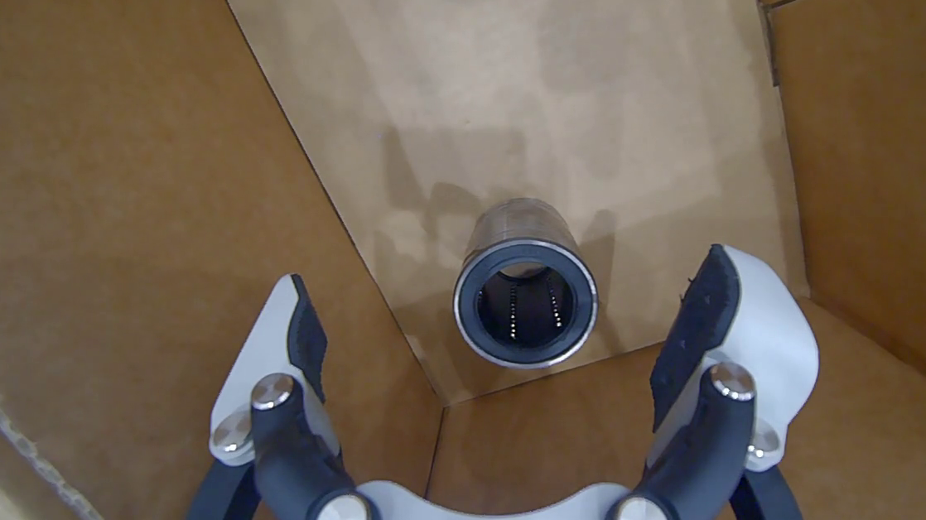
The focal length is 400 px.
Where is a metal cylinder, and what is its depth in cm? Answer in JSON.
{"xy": [525, 296], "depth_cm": 17.6}
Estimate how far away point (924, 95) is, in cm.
10.8
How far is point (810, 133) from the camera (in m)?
0.164
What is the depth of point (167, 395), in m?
0.095
